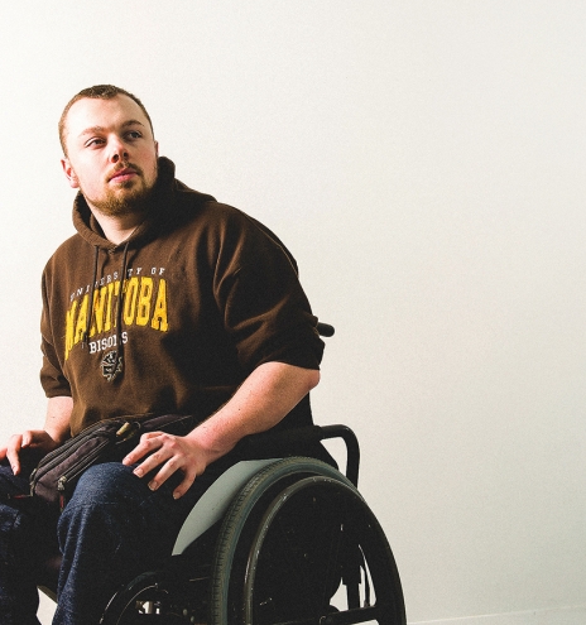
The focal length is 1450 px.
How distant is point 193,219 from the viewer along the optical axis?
8.08ft

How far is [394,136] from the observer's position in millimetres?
3293

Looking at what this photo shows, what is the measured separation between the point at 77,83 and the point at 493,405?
1183 mm

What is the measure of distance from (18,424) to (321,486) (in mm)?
1063

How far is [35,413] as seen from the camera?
3.21 meters

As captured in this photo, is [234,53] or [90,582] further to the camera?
[234,53]

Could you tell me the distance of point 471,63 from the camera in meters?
3.31

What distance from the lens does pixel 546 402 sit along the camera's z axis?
3.39 metres

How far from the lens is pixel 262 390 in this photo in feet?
7.69

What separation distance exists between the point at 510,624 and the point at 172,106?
4.63 feet

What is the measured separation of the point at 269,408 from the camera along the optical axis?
7.70 ft

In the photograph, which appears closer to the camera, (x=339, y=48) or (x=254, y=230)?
(x=254, y=230)

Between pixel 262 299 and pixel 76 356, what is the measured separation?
338 millimetres

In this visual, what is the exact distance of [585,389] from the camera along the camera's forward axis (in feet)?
11.2

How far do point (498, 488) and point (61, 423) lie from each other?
117cm

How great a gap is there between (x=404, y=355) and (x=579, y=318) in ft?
1.41

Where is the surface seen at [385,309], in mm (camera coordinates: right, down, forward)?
(211, -6, 3312)

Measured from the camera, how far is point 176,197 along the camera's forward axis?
8.25ft

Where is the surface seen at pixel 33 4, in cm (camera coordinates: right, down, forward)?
(-56, -66, 315)

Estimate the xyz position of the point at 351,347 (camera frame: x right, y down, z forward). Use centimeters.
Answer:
(13, 8, 331)
